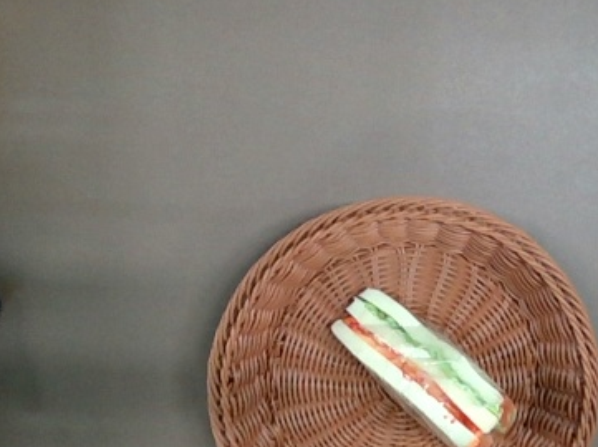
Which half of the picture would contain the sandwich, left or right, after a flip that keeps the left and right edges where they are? right
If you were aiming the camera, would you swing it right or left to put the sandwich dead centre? right
